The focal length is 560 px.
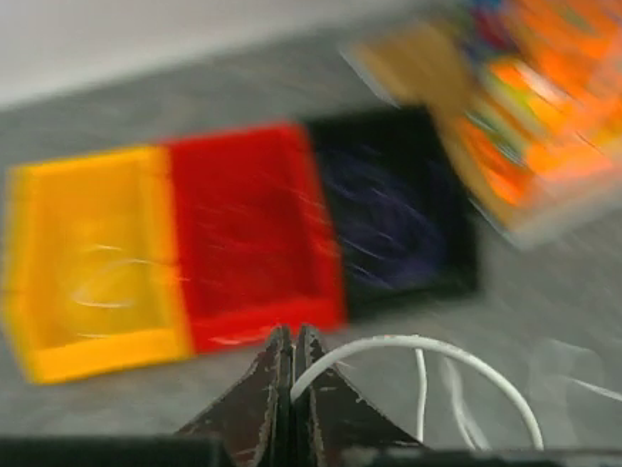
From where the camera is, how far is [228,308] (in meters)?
0.470

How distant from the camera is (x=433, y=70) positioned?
0.625m

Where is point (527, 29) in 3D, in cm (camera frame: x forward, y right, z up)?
(45.2, 17.1, 16.1)

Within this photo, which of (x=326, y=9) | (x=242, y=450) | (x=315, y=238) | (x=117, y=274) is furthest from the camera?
(x=326, y=9)

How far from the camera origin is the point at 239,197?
0.511m

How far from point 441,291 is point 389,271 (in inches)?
1.89

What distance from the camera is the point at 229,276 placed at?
481 millimetres

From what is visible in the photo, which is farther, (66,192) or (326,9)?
(326,9)

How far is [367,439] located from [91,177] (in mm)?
489

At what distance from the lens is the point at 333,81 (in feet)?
2.088

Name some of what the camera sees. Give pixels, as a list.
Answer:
- white cable [414,340]

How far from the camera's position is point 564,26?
1.483 feet

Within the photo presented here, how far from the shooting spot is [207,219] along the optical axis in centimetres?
50.5

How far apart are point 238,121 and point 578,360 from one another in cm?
40.1

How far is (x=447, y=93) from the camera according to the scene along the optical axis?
60.5 cm

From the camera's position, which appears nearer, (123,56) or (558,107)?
(558,107)

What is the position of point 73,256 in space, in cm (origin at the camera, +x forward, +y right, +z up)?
(50.6, -21.8, -2.2)

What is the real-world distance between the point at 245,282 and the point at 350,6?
415 mm
